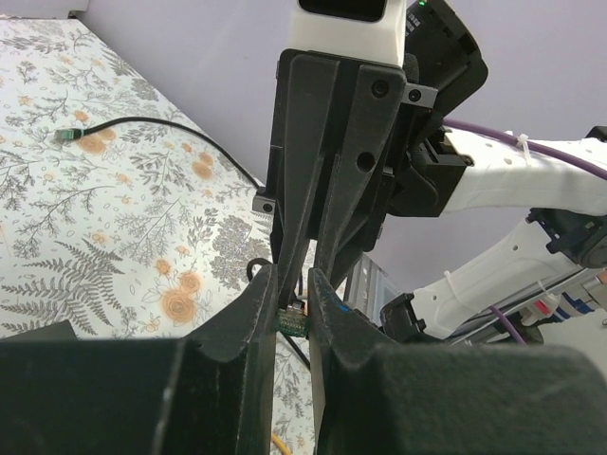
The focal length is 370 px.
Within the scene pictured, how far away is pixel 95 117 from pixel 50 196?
18.6 cm

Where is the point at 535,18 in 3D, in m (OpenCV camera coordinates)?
(0.363, -0.323, 0.557)

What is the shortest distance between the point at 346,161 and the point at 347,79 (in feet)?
0.128

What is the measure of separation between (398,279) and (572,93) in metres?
0.482

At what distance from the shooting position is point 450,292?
19.47 inches

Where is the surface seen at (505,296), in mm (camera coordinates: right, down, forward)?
(264, 83, 467)

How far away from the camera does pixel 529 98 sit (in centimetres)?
60.8

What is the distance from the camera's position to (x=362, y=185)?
168 mm

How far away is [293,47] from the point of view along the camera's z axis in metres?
0.183

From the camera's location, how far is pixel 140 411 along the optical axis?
0.098 ft

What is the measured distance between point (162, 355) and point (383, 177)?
17.8 centimetres

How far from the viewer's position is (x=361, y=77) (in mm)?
165

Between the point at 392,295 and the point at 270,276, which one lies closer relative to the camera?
the point at 270,276

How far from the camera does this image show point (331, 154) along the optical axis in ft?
0.569

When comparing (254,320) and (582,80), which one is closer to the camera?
(254,320)

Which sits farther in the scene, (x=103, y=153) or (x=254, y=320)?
(x=103, y=153)

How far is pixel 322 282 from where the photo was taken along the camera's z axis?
0.120m

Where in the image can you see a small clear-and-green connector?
[292,322]
